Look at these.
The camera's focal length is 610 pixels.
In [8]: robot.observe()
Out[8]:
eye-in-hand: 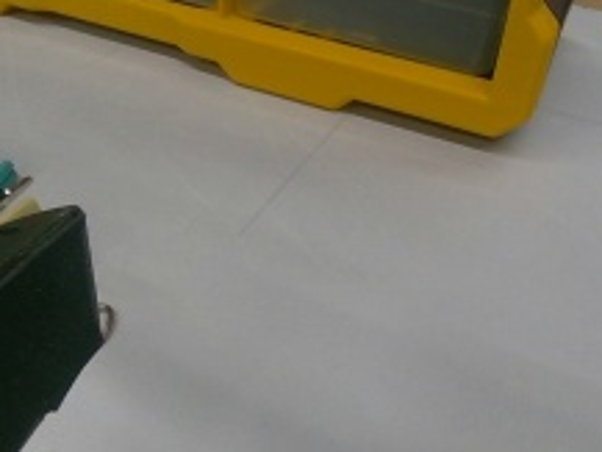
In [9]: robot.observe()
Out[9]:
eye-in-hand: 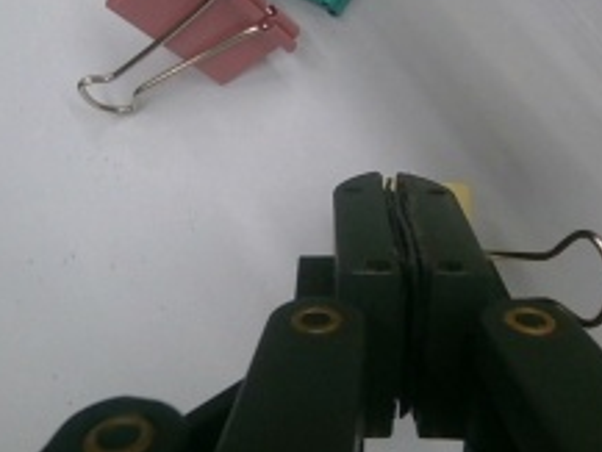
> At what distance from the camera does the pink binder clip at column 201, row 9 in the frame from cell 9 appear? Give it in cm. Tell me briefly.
It's about 14.3cm away.
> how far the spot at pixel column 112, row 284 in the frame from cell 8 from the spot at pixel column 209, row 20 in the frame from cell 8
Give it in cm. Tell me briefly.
roughly 13.4cm
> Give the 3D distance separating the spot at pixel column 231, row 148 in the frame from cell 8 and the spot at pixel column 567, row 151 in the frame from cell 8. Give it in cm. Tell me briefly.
13.5cm
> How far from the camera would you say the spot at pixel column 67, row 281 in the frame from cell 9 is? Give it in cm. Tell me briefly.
16.5cm.
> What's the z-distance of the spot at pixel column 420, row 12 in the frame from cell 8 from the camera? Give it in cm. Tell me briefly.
22.1cm or so.
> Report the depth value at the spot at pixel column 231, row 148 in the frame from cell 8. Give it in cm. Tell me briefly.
Estimated at 23.4cm.
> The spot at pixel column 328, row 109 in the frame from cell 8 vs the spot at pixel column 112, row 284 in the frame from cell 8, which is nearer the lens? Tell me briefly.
That would be the spot at pixel column 112, row 284 in the frame from cell 8.
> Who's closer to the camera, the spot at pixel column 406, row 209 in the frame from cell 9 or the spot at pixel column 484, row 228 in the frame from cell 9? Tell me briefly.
Should be the spot at pixel column 406, row 209 in the frame from cell 9.
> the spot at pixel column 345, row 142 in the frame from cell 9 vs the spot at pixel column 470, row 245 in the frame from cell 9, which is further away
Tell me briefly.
The spot at pixel column 345, row 142 in the frame from cell 9 is further away.
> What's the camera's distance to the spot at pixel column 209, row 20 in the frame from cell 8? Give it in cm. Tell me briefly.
That's 26.0cm.
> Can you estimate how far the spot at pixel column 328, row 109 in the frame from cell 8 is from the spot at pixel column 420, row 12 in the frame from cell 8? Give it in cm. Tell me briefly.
Approximately 5.6cm.
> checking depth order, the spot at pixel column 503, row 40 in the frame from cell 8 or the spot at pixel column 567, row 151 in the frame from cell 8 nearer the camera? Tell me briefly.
The spot at pixel column 503, row 40 in the frame from cell 8 is closest.
